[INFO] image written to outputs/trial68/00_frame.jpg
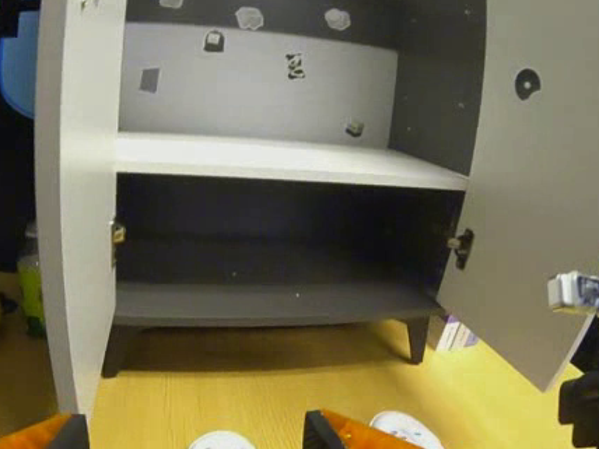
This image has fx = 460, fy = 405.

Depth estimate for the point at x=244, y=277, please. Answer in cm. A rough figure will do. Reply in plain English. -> I'd estimate 61 cm.
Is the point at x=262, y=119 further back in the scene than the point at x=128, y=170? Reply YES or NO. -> YES.
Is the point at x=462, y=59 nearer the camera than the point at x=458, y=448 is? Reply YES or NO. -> NO.
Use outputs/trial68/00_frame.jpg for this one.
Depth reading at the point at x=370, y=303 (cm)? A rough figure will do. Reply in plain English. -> Roughly 59 cm.
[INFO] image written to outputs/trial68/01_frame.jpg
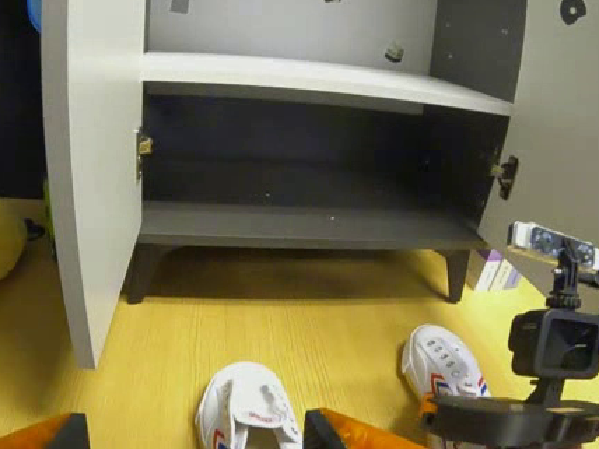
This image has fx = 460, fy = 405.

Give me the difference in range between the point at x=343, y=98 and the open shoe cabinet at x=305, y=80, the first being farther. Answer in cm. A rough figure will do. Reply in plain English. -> 29 cm farther.
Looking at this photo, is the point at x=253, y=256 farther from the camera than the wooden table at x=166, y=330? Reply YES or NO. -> YES.
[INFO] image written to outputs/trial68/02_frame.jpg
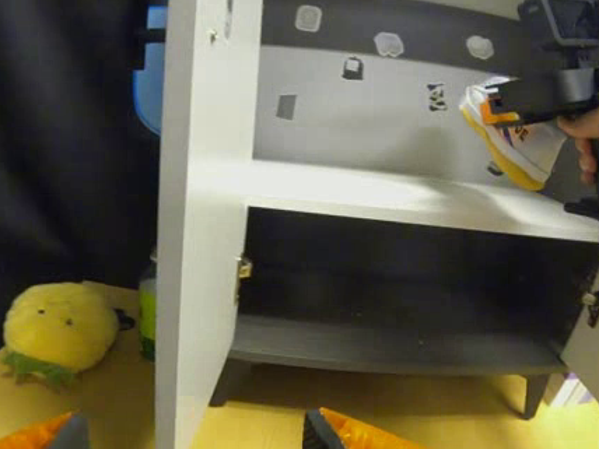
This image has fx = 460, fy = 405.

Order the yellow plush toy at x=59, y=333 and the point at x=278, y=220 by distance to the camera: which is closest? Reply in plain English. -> I'd say the yellow plush toy at x=59, y=333.
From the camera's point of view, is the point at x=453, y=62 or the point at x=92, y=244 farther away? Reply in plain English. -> It's the point at x=92, y=244.
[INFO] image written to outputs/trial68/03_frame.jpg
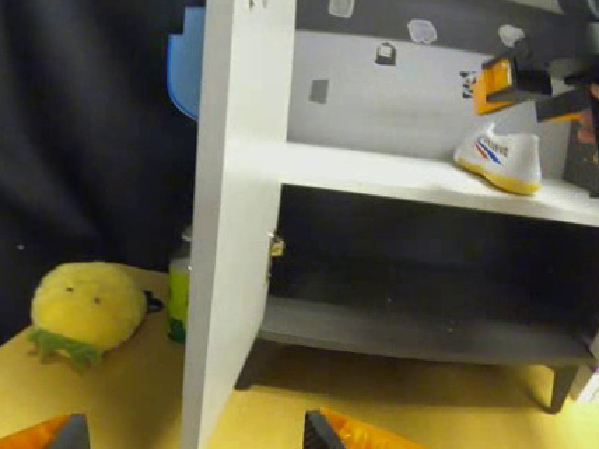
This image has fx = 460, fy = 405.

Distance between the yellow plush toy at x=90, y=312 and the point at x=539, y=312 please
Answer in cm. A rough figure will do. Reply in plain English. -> Just about 63 cm.
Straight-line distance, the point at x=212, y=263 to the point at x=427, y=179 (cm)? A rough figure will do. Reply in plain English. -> Around 36 cm.
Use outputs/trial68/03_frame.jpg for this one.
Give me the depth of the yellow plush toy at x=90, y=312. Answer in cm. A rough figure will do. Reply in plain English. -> 51 cm or so.
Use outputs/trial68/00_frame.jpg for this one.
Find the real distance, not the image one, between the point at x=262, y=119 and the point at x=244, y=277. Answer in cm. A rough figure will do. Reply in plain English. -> Best guess: 32 cm.
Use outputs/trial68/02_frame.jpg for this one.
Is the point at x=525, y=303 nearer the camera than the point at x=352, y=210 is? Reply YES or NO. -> NO.
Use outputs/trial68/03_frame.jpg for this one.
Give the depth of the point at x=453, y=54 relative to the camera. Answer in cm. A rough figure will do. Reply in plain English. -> The point at x=453, y=54 sits about 67 cm away.
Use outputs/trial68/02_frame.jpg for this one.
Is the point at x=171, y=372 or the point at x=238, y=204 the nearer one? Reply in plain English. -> The point at x=171, y=372.
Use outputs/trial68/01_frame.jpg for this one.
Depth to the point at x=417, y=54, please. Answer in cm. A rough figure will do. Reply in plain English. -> 73 cm, roughly.
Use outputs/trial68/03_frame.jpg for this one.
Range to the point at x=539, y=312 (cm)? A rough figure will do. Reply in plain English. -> 59 cm or so.
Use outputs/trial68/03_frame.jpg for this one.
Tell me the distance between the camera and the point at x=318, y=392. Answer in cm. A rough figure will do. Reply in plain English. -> That's 55 cm.
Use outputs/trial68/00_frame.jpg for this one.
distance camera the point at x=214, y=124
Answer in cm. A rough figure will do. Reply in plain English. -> About 74 cm from the camera.
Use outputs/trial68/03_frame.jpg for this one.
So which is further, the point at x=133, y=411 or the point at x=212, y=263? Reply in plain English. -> The point at x=133, y=411 is the more distant one.
